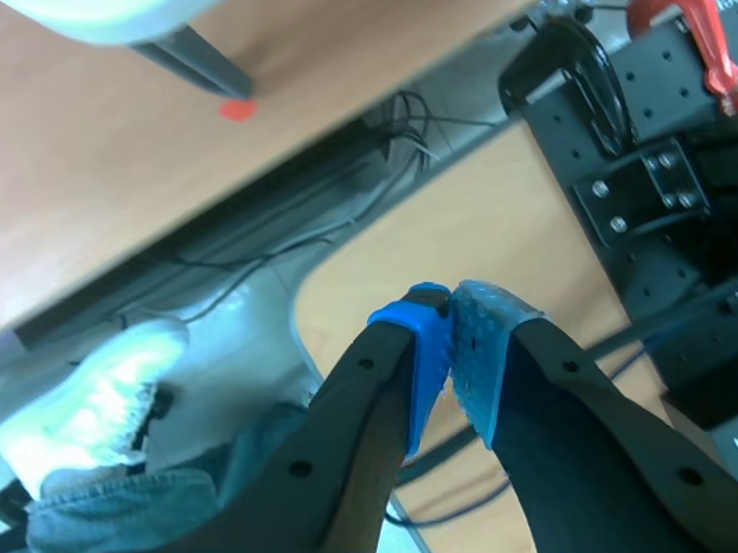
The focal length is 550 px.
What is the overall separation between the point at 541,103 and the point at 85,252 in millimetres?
383

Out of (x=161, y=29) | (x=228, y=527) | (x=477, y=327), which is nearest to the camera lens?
(x=228, y=527)

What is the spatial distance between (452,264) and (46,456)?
23.40 inches

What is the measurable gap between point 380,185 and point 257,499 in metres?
1.090

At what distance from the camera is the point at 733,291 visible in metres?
0.366

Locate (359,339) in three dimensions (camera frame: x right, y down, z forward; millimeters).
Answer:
(-2, 12, 101)

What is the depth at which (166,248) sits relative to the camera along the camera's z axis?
618 millimetres

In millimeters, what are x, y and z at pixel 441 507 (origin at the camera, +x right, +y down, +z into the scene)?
(60, 192, 446)

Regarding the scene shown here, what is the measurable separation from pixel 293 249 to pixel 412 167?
31.3cm

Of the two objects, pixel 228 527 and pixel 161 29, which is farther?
pixel 161 29

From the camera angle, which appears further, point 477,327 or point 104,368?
point 104,368

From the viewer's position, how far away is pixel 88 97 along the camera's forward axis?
44.8 cm

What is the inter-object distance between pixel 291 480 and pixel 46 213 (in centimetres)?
47.6

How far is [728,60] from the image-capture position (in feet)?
1.227

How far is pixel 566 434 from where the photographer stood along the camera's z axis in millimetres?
82

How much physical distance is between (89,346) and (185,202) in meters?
0.764

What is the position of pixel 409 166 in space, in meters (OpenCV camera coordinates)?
(0.083, -0.225, 1.118)

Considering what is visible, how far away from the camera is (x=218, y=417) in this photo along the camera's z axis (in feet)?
4.184

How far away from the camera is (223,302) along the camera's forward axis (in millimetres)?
1237

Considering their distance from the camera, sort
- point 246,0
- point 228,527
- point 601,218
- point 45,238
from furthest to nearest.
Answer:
point 45,238 > point 246,0 > point 601,218 > point 228,527

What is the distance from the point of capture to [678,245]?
39.9 centimetres

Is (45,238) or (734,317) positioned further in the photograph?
(45,238)

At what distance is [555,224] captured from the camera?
413 mm
